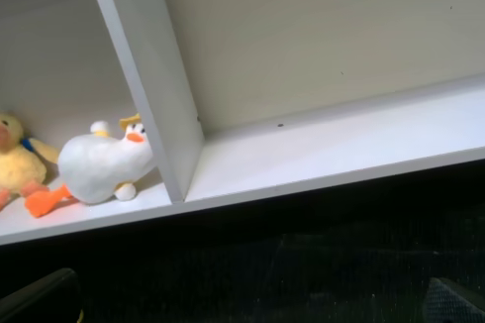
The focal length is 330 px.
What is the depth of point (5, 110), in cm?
44.7
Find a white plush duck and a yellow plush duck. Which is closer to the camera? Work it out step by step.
White plush duck: at (98, 168), depth ~ 33.5 cm
Yellow plush duck: at (6, 159), depth ~ 41.9 cm
Compare the depths: 33.5 < 41.9
Closer: white plush duck
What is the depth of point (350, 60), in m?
0.456
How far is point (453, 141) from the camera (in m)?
0.307
